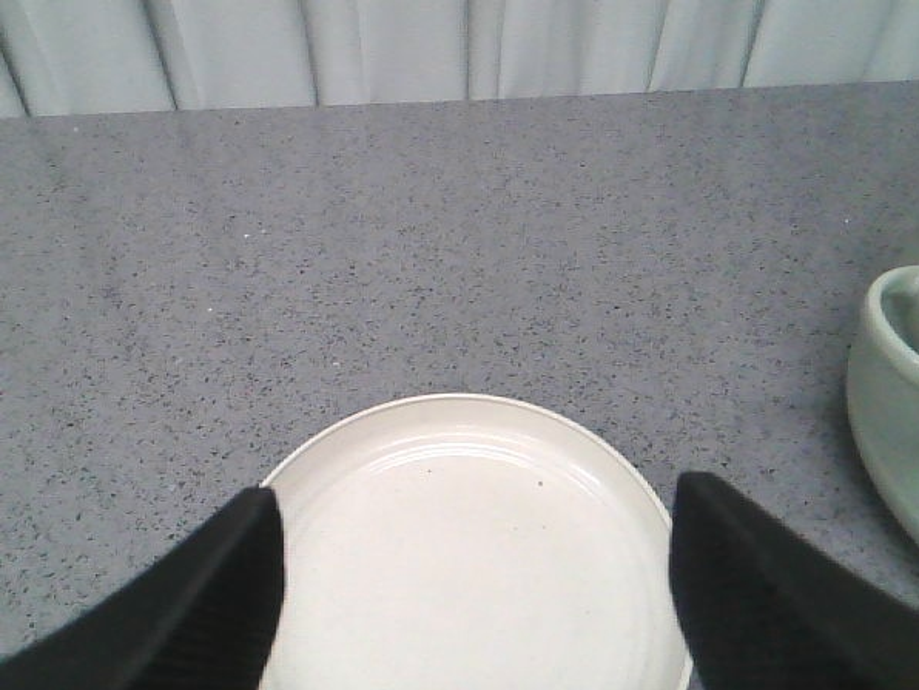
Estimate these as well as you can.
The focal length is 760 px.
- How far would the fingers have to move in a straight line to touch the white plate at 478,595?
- Something like 229 mm.
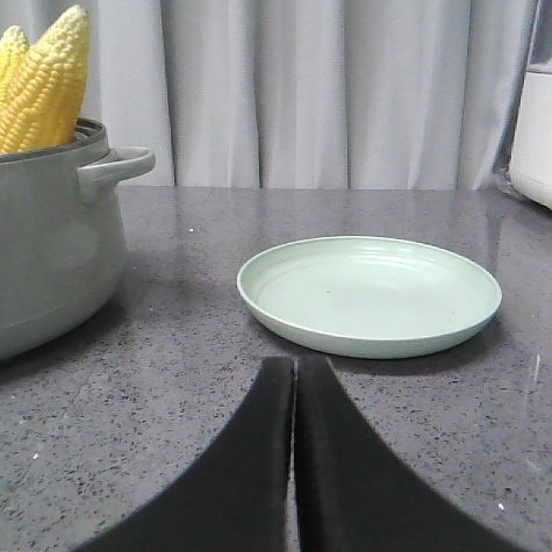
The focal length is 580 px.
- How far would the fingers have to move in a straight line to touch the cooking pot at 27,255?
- Something like 277 mm.
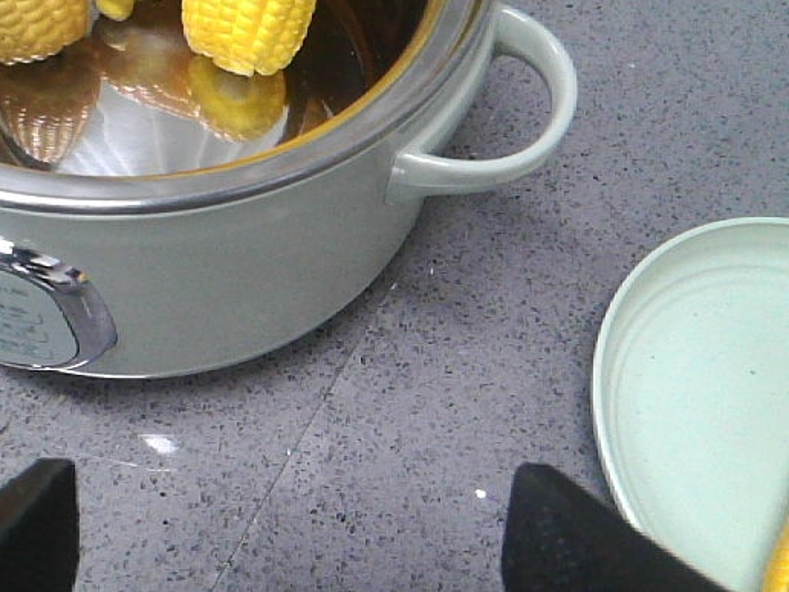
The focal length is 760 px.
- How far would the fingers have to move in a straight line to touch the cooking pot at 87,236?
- Something like 110 mm.
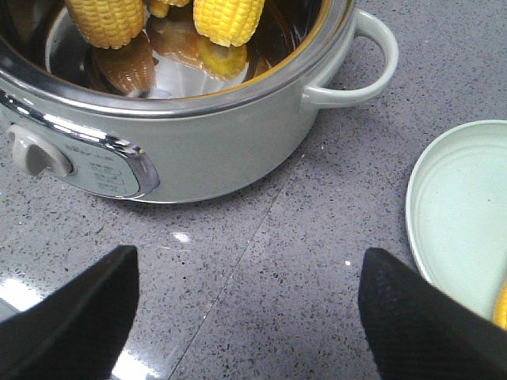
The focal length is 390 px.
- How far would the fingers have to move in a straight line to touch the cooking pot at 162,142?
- Something like 111 mm.
